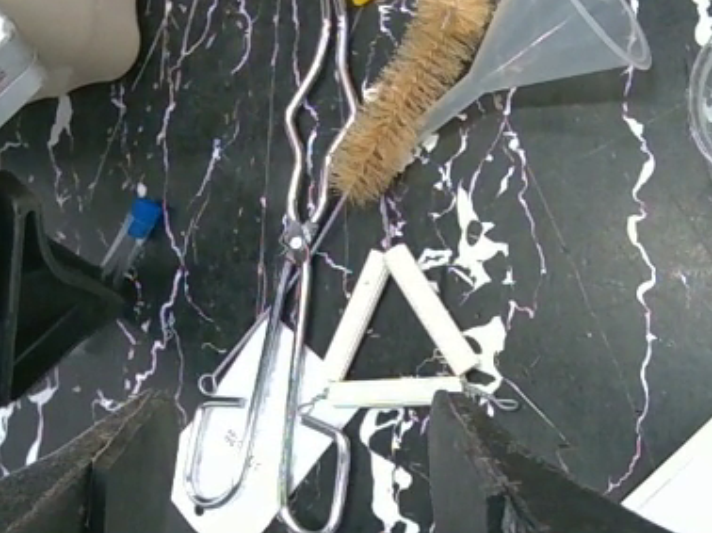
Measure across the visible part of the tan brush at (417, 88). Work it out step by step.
Actual size: about 2.4 cm
Edge pixels: (384, 70), (437, 99)
Size in the image = sqrt((437 - 384)^2 + (99 - 70)^2) = 60 px
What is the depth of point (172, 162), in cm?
38.3
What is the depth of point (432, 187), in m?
0.32
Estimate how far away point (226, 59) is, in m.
0.37
